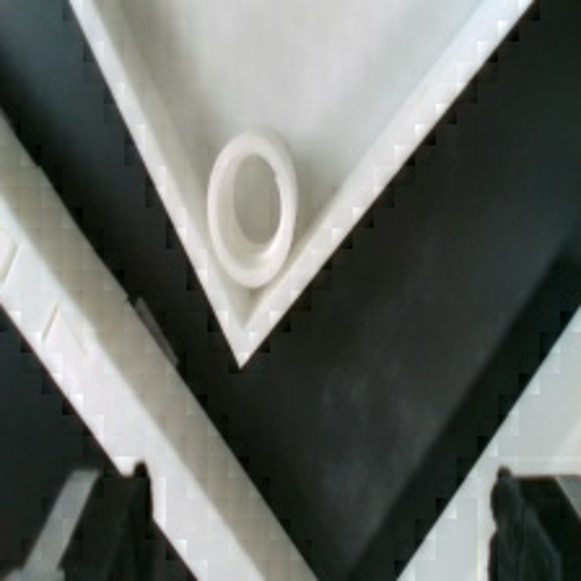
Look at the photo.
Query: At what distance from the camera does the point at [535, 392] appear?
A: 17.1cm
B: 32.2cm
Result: A
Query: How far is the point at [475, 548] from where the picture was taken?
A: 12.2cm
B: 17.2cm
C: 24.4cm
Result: B
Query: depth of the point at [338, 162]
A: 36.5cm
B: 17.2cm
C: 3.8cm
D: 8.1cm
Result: B
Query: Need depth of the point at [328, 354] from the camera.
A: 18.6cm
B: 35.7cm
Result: A
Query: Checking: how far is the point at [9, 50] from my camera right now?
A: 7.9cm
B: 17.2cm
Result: B
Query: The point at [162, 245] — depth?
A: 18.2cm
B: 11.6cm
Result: A
